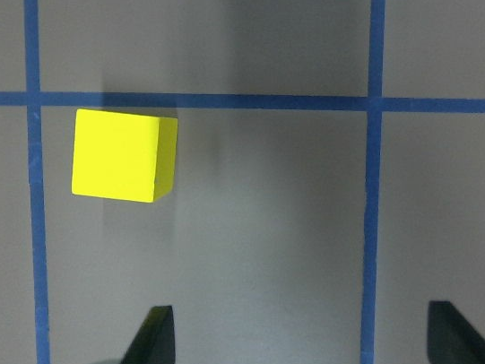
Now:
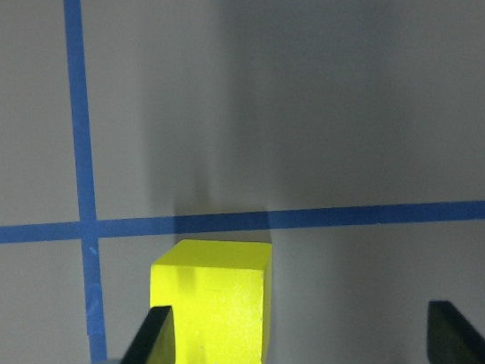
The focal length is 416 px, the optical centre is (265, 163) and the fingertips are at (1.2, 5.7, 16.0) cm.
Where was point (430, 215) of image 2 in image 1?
[298, 105]
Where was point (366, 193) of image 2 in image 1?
[251, 85]
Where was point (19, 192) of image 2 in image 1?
out of view
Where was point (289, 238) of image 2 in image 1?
[191, 116]
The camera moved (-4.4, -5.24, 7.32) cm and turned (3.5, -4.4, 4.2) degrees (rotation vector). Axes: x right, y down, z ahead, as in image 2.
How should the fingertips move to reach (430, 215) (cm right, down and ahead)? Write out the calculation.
Same point in image 1: (298, 105)
Lens distortion: small
Without the rotation = (298, 105) rotated by (-3.5, 4.4, -4.2) degrees = (327, 127)
Disparity in x = 327 − 430 = -103 px
Pixels from centre = 327 − 265 = 62 px
Depth = (focal length × move right − pixels from centre × move ahead) ÷ disparity = (416 × (-4.4) − 62 × 7.32) ÷ (-103) = (-1830.4 − 453.84) ÷ (-103) = -2284.24 ÷ (-103) = 22.2 cm
Right of the camera = (x − centre x) × depth ÷ focal length = (430 − 265) × 22.2 ÷ 416 = 8.8 cm
Down from the camera = (y − centre y) × depth ÷ focal length = (215 − 163) × 22.2 ÷ 416 = 2.8 cm
Offset = (right, down, depth) − fingertips = (8.8, 2.8, 22.2) − (1.2, 5.7, 16.0) = (7.6, -2.9, 6.2) cm
Is that point where the fingertips would close? no
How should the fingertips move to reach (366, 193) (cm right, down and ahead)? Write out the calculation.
Same point in image 1: (251, 85)
Lens distortion: small
Without the rotation = (251, 85) rotated by (-3.5, 4.4, -4.2) degrees = (278, 111)
Disparity in x = 278 − 366 = -88 px
Pixels from centre = 278 − 265 = 13 px
Depth = (focal length × move right − pixels from centre × move ahead) ÷ disparity = (416 × (-4.4) − 13 × 7.32) ÷ (-88) = (-1830.4 − 95.16) ÷ (-88) = -1925.56 ÷ (-88) = 21.9 cm
Right of the camera = (x − centre x) × depth ÷ focal length = (366 − 265) × 21.9 ÷ 416 = 5.3 cm
Down from the camera = (y − centre y) × depth ÷ focal length = (193 − 163) × 21.9 ÷ 416 = 1.6 cm
Offset = (right, down, depth) − fingertips = (5.3, 1.6, 21.9) − (1.2, 5.7, 16.0) = (4.1, -4.1, 5.9) cm
Is that point where the fingertips would close? no
